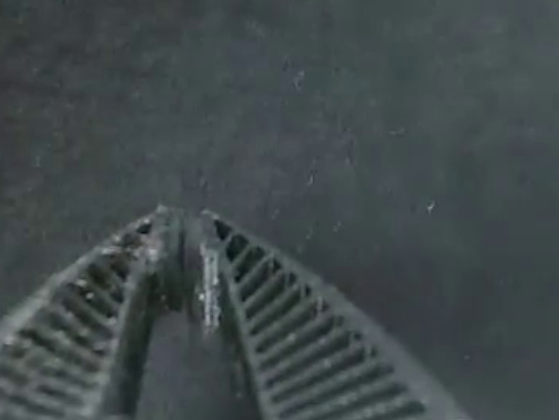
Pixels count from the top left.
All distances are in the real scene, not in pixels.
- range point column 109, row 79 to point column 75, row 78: 0.8 cm
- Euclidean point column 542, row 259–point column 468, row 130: 3.9 cm
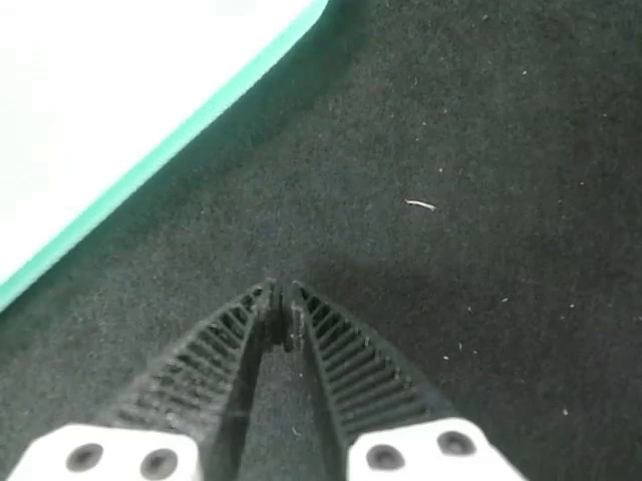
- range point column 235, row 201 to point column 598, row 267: 11.2 cm
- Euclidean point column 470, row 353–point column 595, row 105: 8.5 cm
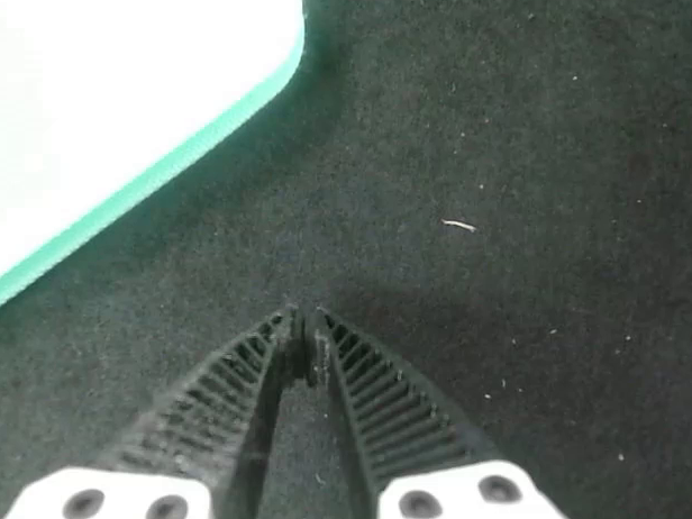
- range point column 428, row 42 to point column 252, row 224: 7.3 cm
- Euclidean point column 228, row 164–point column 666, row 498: 14.9 cm
